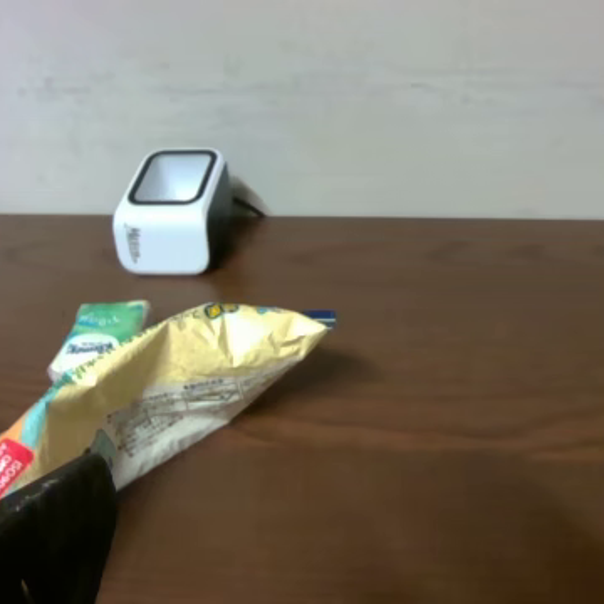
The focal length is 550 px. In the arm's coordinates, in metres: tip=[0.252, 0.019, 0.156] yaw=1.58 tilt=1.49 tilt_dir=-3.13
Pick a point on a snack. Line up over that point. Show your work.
Snack: at (135, 411)
Where the gripper would land: below the image
Offset right in the image ≈ -0.132 m
Offset up in the image ≈ 0.151 m
Image right, in the arm's axes = (cos(yaw), sin(yaw)) = (cos(1.58), sin(1.58)) = (-0.009, 1.000)
Image up, in the arm's axes = (-sin(yaw), cos(yaw)) = (-1.000, -0.009)
Move = offset right × image right + offset up × image up = -0.132 × (-0.009, 1.000) + 0.151 × (-1.000, -0.009) = (-0.150, -0.133) m
Goal = tip + move = (0.252, 0.019) + (-0.150, -0.133) = (0.102, -0.114) m
Length of the move = √((-0.150)² + (-0.133)²) = 0.200 m
Lined up already (within 0.02 m)? 0.200 ≥ 0.02, so no
